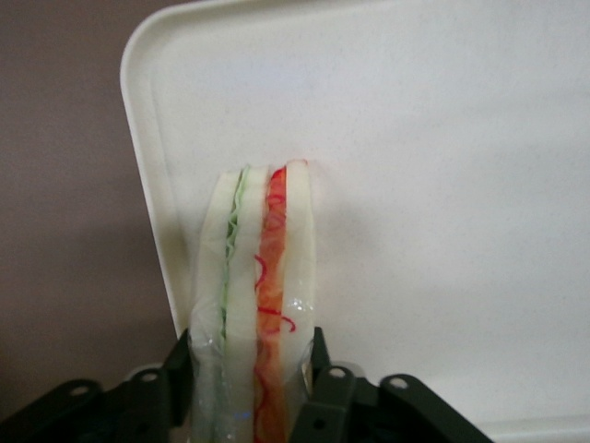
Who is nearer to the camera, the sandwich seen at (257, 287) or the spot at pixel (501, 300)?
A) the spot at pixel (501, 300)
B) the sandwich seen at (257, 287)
B
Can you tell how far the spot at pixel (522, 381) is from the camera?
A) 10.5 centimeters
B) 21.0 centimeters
B
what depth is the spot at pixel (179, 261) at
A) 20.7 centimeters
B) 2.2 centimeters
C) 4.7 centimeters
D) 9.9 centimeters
A
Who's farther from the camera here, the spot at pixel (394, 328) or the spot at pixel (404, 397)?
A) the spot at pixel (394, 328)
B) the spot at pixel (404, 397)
A
